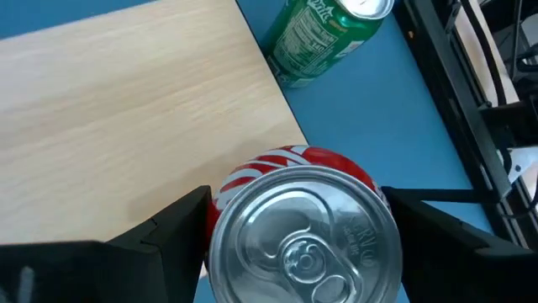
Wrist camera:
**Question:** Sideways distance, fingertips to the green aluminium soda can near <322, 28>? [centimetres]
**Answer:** right: 2.3 centimetres

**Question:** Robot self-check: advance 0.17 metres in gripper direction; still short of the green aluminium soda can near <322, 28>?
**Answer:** no

